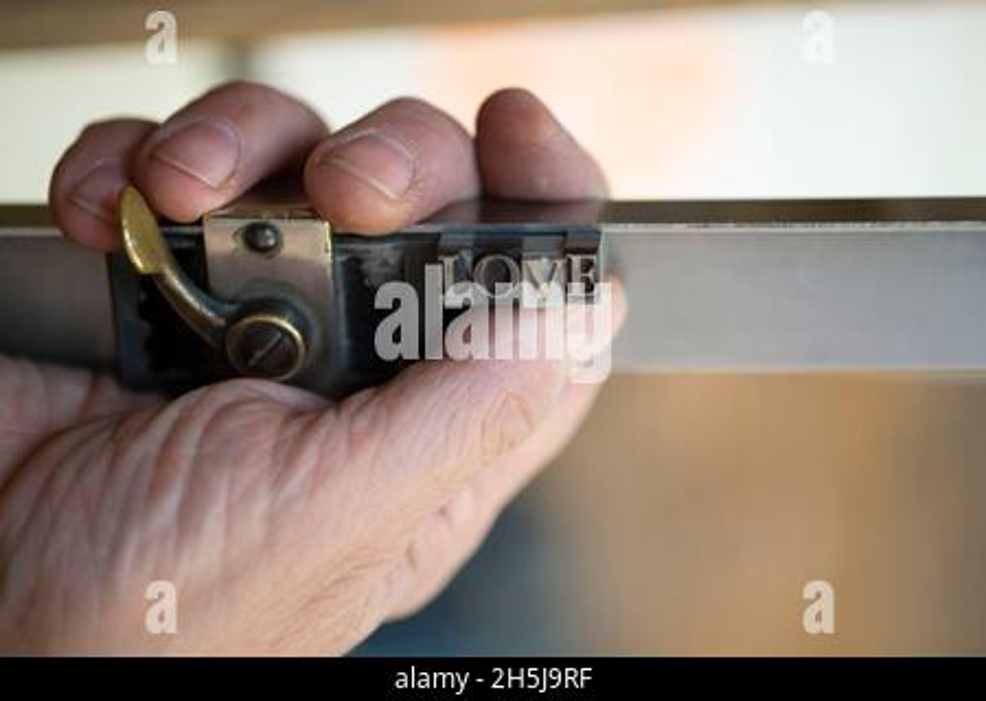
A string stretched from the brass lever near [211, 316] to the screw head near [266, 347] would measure 0.011m.
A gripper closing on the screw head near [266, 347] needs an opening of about 0.014m.
